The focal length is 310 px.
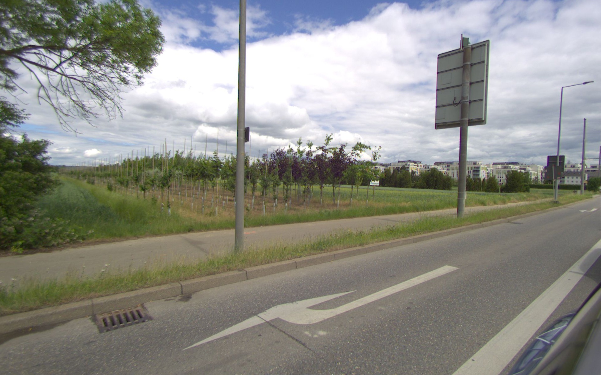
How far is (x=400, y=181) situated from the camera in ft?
262

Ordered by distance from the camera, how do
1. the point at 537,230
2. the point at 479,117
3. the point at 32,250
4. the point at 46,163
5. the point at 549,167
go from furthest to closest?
the point at 549,167
the point at 479,117
the point at 537,230
the point at 46,163
the point at 32,250

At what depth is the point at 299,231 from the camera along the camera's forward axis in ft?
39.7

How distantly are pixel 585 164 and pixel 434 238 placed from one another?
52.0m

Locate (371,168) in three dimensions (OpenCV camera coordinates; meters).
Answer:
(6.31, -1.25, 26.34)

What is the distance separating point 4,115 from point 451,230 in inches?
535

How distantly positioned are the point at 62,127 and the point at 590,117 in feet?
197

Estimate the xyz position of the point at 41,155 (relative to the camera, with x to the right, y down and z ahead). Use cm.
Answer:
(-747, -81, 908)

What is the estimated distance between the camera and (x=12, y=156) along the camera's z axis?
812 cm

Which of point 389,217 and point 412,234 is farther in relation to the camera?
point 389,217

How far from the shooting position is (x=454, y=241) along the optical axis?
820 cm

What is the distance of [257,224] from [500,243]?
9.00 meters

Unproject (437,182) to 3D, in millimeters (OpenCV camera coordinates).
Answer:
(33031, -343, 72895)

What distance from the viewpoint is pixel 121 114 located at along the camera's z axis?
28.6ft

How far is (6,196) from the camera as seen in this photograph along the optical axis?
7802 millimetres

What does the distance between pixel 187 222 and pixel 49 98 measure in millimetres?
5763

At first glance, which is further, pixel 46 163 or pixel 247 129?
pixel 46 163

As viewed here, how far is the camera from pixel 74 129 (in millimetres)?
8944

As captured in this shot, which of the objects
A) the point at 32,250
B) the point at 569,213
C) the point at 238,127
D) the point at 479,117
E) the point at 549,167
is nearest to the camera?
the point at 238,127

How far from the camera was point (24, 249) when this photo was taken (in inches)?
310

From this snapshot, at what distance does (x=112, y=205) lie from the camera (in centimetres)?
1791

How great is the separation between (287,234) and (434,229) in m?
4.99

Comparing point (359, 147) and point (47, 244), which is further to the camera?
point (359, 147)
